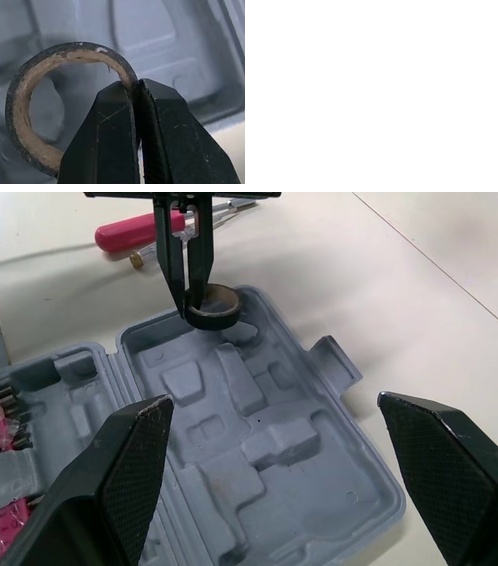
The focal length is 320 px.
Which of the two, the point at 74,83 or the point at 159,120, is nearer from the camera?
the point at 159,120

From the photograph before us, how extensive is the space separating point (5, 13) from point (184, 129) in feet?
0.303

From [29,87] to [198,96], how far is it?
0.077m

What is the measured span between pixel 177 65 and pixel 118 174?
0.084 meters

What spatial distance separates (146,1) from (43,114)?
6.5cm

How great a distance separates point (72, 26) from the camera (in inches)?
5.08

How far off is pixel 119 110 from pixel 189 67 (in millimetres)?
69

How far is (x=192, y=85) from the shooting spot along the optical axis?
0.138m

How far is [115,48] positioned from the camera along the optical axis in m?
0.133

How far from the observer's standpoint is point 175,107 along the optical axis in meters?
0.078

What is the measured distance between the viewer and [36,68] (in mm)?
87

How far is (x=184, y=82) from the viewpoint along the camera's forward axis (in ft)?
0.451

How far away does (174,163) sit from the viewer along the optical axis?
6.4 cm

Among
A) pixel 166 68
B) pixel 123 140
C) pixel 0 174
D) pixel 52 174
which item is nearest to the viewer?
pixel 123 140

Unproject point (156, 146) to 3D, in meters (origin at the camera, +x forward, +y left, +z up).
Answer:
(0.070, -0.007, -0.012)

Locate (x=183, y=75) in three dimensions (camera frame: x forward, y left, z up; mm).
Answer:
(138, -26, 7)

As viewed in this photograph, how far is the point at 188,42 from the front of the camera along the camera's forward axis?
139 millimetres

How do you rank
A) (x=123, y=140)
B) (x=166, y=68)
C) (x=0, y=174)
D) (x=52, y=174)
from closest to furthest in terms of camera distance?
(x=123, y=140), (x=52, y=174), (x=0, y=174), (x=166, y=68)

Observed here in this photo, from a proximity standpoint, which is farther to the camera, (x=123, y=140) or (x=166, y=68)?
(x=166, y=68)

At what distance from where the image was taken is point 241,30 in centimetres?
13.1

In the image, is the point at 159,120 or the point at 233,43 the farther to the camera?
the point at 233,43

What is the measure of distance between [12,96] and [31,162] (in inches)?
0.77

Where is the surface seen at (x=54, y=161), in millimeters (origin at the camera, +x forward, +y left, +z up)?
(88, 19, -19)
